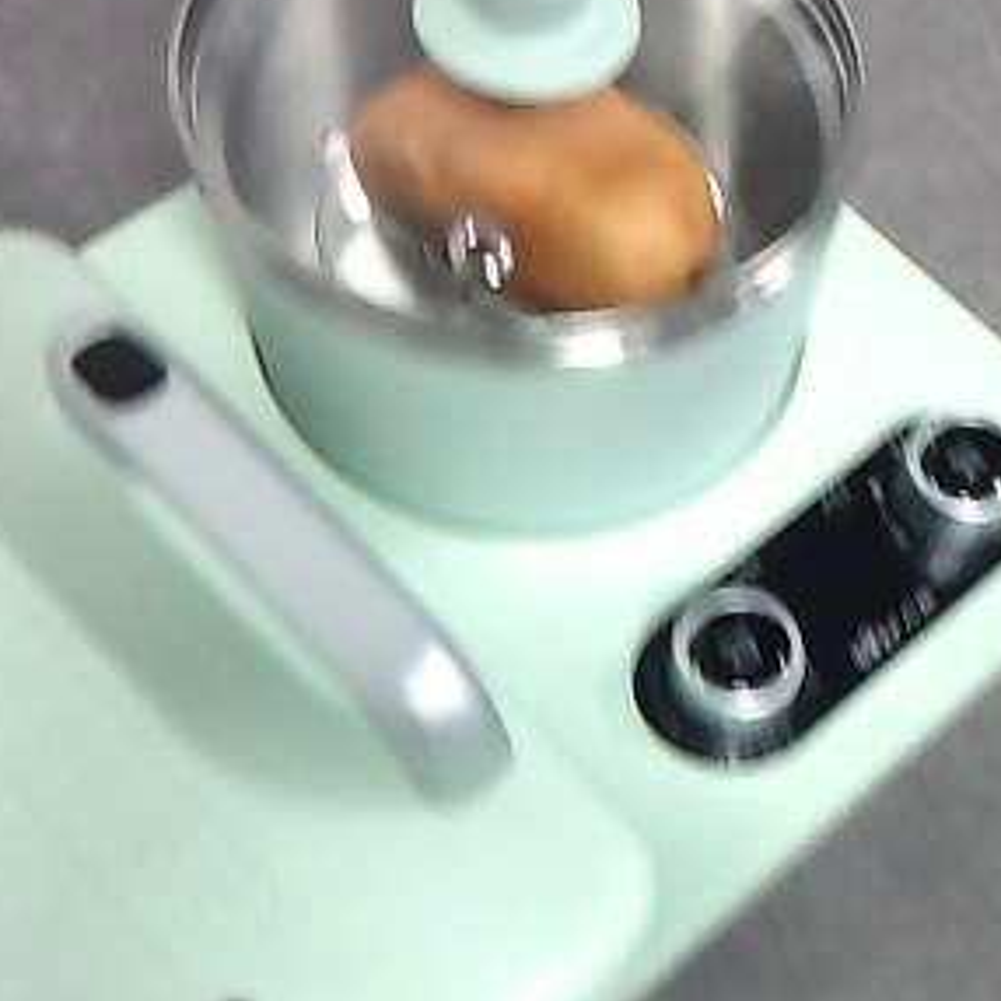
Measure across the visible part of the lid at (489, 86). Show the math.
Physical size ≈ 15.7 cm
Opposite edges: (175, 28), (846, 154)
Size in the image = √((846 − 175)² + (154 − 28)²) = 683 px
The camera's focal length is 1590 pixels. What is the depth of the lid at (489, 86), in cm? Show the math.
Depth = focal length × physical size / size in the image = 1590 × 15.7 / 683 = 36.5 cm
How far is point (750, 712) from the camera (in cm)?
39.1
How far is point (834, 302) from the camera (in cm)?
46.0
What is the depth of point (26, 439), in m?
0.389
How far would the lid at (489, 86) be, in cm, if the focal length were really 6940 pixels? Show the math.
Depth = focal length × physical size / size in the image = 6940 × 15.7 / 683 = 159.5 cm
